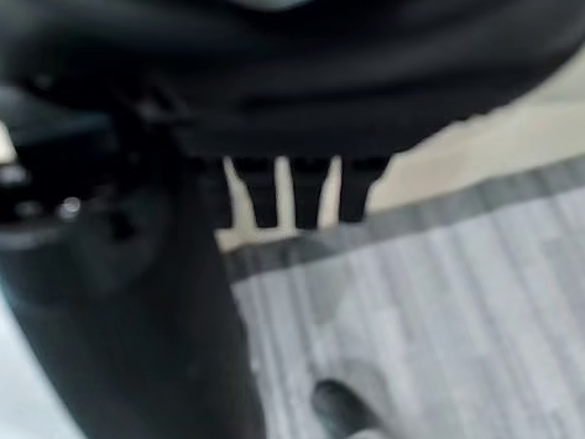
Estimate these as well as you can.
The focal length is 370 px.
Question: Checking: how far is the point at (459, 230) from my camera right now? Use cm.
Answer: Relative to the camera, the point at (459, 230) sits at a depth of 63.0 cm.

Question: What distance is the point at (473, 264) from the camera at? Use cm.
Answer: The point at (473, 264) is at a depth of 60.6 cm.

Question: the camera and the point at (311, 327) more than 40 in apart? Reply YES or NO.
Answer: NO.

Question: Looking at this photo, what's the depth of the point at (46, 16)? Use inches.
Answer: Measured from the camera, the point at (46, 16) is 1.9 in away.

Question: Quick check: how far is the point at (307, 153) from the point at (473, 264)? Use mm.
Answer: The segment joining the point at (307, 153) and the point at (473, 264) has a length of 615 mm.

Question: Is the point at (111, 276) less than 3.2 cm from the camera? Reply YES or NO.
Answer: NO.

